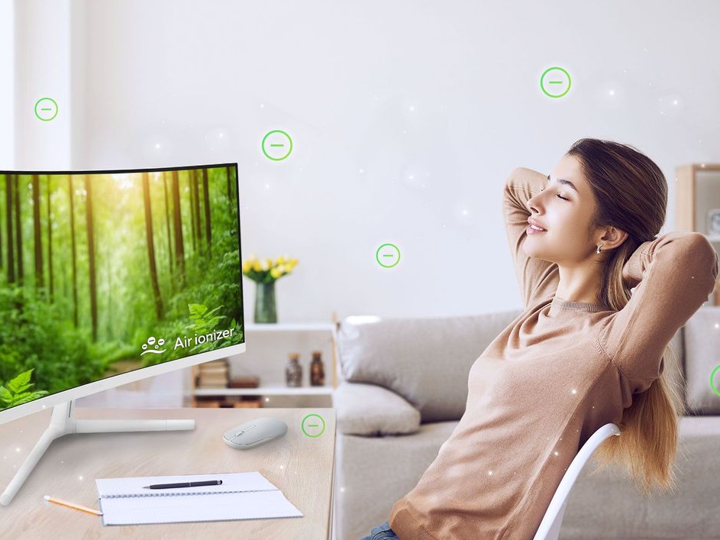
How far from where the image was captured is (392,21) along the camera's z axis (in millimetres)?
3691

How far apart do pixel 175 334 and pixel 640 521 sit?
181 cm

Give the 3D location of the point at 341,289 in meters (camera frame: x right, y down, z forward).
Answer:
(-0.09, 0.09, 3.75)

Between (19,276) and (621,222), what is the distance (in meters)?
0.83

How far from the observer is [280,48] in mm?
3688

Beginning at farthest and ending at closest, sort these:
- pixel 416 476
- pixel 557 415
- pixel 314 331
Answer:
1. pixel 314 331
2. pixel 416 476
3. pixel 557 415

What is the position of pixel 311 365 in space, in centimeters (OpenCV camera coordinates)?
(-23, 44, 354)

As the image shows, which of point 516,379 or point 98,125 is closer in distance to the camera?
point 516,379

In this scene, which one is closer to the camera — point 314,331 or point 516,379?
point 516,379

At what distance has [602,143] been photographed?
110 centimetres

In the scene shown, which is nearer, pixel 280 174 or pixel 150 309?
pixel 150 309

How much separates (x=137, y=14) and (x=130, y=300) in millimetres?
2903

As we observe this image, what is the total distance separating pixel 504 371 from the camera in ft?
3.74

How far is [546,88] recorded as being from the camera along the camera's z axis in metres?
3.85

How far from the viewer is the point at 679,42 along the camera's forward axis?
374cm

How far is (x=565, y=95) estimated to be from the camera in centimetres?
378

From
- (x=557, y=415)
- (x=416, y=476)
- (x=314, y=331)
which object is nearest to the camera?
(x=557, y=415)

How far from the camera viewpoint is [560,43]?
146 inches

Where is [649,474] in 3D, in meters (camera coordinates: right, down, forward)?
(0.41, 0.29, 1.11)

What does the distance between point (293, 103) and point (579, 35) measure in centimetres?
140

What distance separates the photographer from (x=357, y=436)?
8.03 ft

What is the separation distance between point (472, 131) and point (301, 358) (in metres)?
1.37

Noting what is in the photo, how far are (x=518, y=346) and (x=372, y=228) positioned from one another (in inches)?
100
